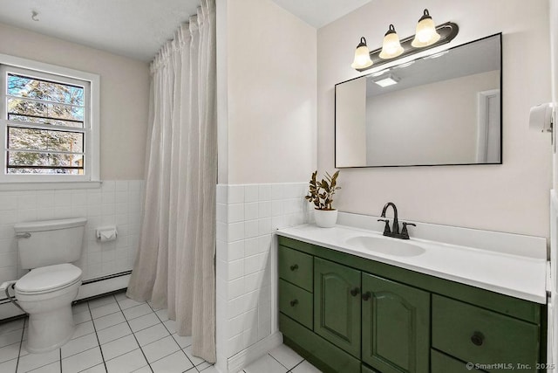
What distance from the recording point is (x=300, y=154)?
6.70ft

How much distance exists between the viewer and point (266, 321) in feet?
5.72

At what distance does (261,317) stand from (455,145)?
1.66 m

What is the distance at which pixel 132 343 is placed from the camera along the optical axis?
180 centimetres

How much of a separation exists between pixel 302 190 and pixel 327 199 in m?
0.22

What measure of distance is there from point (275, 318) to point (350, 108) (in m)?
1.69

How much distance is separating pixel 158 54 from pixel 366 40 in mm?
2067

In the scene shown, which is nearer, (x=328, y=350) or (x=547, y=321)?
(x=547, y=321)

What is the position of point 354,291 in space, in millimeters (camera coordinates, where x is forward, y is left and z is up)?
(1318, -406, -563)

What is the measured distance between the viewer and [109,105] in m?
2.55

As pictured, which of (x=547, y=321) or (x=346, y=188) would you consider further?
(x=346, y=188)

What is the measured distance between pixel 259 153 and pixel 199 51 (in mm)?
938

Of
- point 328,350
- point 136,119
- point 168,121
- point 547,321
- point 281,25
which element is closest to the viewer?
point 547,321

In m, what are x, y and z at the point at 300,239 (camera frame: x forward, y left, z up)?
(1.61, -0.14, -0.35)

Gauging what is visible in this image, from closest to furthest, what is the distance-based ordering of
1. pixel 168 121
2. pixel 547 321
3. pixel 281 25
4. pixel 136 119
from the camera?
pixel 547 321
pixel 281 25
pixel 168 121
pixel 136 119

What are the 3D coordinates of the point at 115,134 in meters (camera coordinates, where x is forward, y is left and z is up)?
(2.60, 1.73, 0.55)

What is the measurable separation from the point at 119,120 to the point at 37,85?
0.67 m

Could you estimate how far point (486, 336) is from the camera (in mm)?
907

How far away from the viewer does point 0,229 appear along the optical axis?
202cm

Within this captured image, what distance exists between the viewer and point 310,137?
7.00ft

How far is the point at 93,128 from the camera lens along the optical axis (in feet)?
8.05

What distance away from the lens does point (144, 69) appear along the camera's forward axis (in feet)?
9.05
